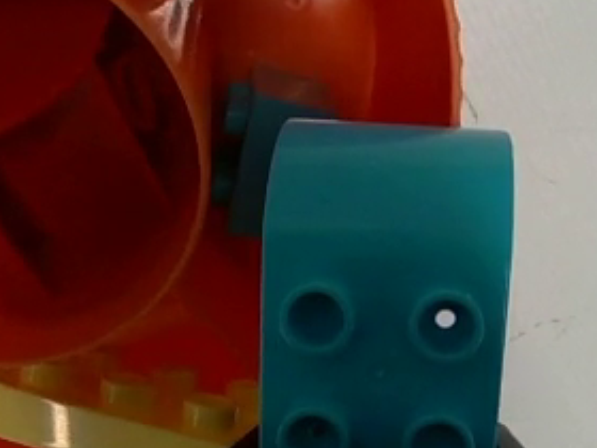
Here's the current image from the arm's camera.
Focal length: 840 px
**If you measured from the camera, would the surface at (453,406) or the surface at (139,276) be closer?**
The surface at (453,406)

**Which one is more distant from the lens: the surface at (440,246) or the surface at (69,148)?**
The surface at (69,148)

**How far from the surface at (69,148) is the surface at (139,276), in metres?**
0.022m

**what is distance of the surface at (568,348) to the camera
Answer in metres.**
0.280m

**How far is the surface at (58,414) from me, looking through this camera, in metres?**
0.149m

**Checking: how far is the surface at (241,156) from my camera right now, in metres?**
0.141m

